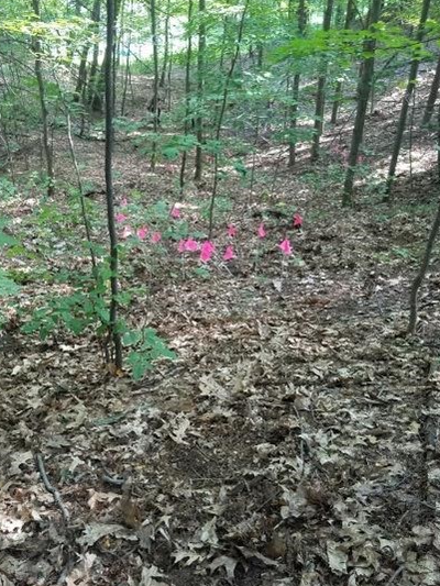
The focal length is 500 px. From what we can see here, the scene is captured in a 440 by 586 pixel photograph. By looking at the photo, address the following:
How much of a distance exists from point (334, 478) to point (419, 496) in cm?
50

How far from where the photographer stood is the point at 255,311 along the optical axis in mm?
5714

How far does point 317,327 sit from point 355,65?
13375 millimetres

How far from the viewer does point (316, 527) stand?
2.85 meters

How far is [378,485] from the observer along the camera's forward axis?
3142 millimetres

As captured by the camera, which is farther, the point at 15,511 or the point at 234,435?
the point at 234,435

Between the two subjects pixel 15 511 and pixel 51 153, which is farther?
pixel 51 153

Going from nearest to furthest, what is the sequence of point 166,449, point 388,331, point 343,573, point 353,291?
point 343,573
point 166,449
point 388,331
point 353,291

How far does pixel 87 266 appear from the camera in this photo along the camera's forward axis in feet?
21.6

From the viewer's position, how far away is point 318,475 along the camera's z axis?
322cm

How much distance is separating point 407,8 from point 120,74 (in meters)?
15.4

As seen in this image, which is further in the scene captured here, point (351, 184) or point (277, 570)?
point (351, 184)

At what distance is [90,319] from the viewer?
13.3ft

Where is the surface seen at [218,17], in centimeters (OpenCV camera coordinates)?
(-4, -391, 739)

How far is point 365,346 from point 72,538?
308 cm

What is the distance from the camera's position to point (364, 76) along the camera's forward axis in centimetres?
862

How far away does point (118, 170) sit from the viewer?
39.5 feet

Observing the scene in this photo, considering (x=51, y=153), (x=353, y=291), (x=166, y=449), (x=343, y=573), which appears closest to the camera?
(x=343, y=573)

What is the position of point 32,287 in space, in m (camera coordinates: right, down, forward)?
(-2.27, -0.06, 5.99)

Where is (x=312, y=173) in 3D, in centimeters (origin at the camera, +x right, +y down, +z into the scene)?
(201, -259, 1126)

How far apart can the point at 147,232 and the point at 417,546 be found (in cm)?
582

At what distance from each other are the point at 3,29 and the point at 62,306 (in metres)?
2.49

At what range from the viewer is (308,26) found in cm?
1028
